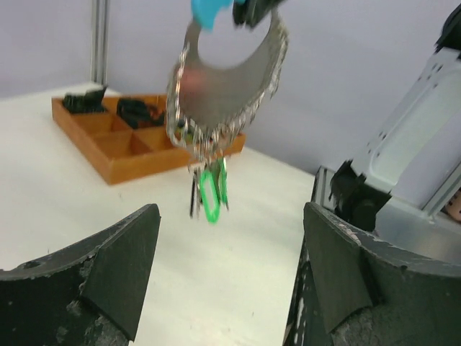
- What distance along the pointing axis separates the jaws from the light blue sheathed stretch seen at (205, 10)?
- 0.113m along the approach axis.
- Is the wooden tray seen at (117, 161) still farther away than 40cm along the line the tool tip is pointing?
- No
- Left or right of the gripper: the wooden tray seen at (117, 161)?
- That's left.
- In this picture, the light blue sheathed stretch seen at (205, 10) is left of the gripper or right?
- Going by the photo, left.
